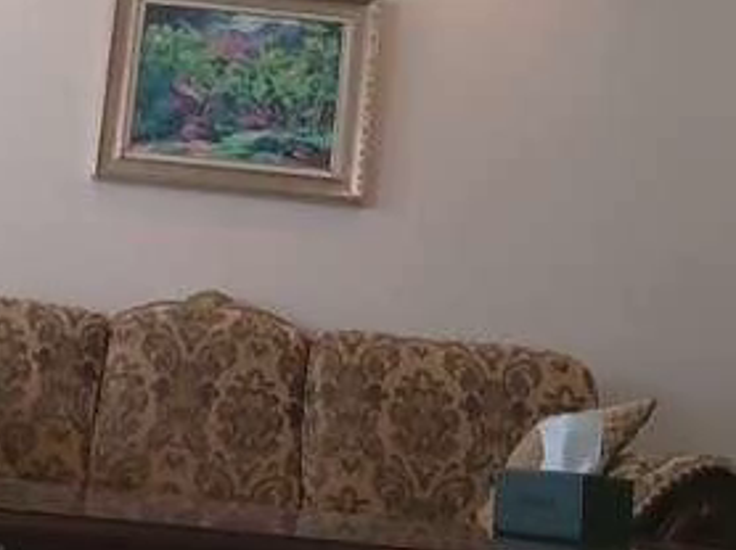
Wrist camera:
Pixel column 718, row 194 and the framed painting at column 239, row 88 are 1.45m apart.
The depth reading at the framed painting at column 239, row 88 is 3.07m.
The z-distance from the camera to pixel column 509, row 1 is 3.27m.
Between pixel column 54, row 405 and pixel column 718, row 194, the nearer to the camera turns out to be pixel column 54, row 405.
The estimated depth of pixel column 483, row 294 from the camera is 3.09m.
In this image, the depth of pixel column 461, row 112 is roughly 3.18m.
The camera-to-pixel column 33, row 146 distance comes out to 2.94m.
